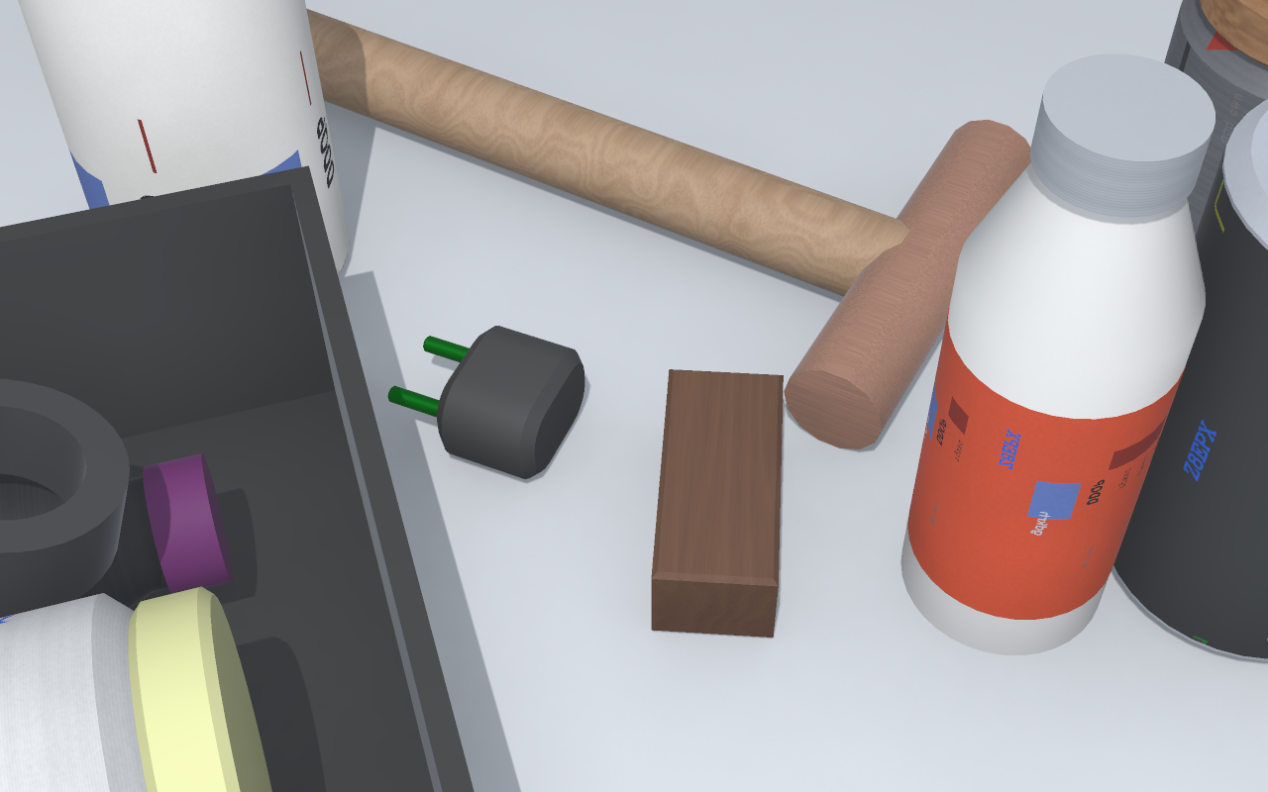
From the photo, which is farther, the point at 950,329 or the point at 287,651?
the point at 287,651

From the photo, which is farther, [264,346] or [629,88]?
[629,88]

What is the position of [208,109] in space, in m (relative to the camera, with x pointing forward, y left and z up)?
(0.393, 0.101, 0.068)

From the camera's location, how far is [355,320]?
1.500 ft

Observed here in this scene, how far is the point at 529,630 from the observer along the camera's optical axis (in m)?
0.39

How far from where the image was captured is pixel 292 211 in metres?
0.39

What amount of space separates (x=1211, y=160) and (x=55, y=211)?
32.2cm

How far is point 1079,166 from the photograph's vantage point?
0.29 m

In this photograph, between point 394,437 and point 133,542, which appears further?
point 394,437

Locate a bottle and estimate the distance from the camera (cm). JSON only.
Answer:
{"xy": [1060, 359], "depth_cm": 31.1}

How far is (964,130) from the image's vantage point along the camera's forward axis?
0.47m

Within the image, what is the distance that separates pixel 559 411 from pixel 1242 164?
0.17 meters

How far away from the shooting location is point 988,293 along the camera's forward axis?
1.038 feet

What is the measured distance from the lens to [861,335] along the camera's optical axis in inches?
16.37

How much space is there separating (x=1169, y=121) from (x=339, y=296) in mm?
173

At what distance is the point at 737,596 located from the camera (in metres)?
0.38

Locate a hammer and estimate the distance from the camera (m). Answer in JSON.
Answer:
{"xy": [715, 209], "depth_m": 0.456}

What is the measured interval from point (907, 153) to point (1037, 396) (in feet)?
0.65

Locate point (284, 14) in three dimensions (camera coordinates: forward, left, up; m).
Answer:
(0.396, 0.083, 0.091)
